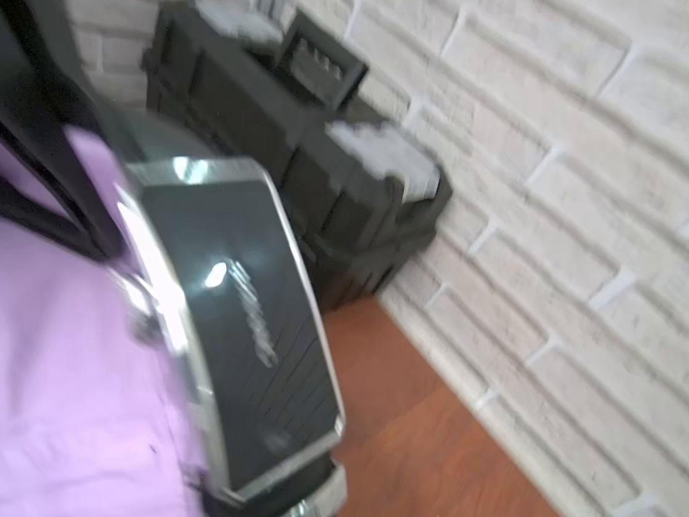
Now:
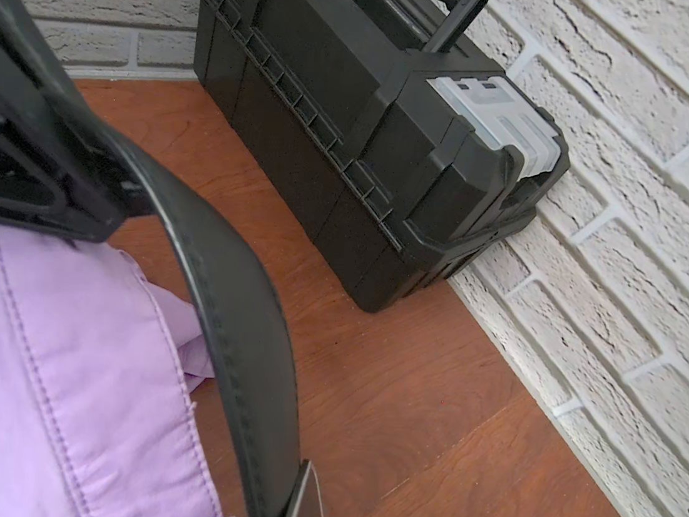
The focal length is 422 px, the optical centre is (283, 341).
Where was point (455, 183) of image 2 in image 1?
[350, 203]
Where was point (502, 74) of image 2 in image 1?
[393, 124]
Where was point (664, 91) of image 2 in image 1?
[511, 131]
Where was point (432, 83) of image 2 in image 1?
[329, 130]
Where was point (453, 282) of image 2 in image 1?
[382, 299]
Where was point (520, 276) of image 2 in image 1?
[434, 288]
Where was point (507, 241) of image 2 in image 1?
[420, 258]
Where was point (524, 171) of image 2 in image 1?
[407, 194]
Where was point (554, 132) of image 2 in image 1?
[434, 165]
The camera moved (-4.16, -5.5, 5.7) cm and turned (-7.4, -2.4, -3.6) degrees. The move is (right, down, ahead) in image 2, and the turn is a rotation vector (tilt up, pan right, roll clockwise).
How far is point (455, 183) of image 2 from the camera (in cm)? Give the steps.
Match in image 1: (350, 203)
Lens distortion: small, but non-square pixels can throw off triangulation
Estimated depth ≈ 32.6 cm
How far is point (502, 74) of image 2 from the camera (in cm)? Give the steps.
Match in image 1: (393, 124)
Lens distortion: small, but non-square pixels can throw off triangulation
Estimated depth ≈ 42.3 cm
